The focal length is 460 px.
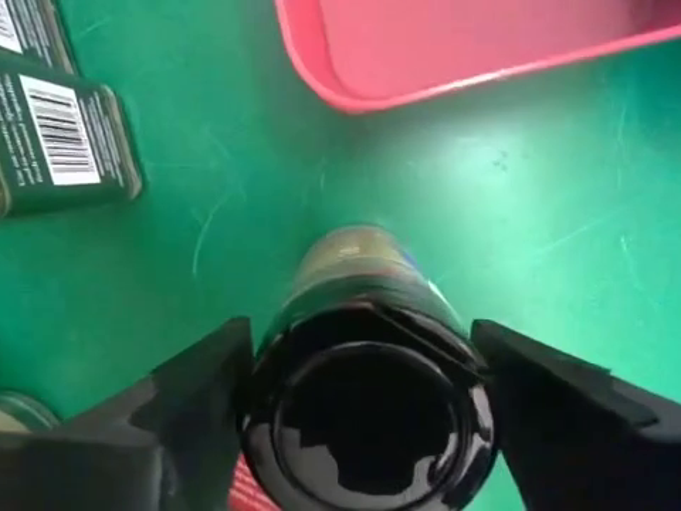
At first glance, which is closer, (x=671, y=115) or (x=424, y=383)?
(x=424, y=383)

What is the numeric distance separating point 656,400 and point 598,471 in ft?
0.044

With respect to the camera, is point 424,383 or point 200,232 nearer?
point 424,383

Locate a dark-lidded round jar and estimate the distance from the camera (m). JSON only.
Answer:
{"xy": [361, 418], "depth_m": 0.079}

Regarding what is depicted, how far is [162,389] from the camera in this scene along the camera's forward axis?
68 millimetres

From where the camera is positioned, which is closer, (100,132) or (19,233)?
(100,132)

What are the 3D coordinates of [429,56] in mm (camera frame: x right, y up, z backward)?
(30, 67, -157)

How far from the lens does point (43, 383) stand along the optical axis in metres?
0.188

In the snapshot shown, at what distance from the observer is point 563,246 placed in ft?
0.568

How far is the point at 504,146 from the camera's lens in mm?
167

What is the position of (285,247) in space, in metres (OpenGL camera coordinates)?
(-0.021, 0.003, -0.176)

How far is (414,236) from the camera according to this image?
174 mm

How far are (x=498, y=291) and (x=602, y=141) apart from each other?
64 mm

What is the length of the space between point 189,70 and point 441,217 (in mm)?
107

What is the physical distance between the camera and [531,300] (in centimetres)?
17.7

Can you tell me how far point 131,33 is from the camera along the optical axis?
16.3 cm

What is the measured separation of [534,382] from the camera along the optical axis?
0.270ft

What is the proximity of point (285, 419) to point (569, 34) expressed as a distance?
5.99 inches
